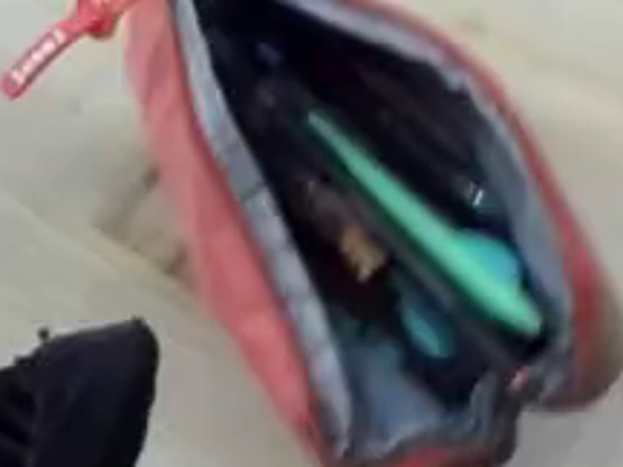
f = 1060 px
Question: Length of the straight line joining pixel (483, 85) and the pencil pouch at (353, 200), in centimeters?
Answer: 7.8 cm.

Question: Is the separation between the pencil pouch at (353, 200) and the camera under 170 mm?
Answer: Nope.

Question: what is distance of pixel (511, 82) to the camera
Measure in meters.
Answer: 0.394 m.

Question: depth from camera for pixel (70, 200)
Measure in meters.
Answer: 0.430 m.

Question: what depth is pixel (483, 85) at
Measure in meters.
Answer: 0.284 m.

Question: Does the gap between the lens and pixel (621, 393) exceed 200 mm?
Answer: Yep.

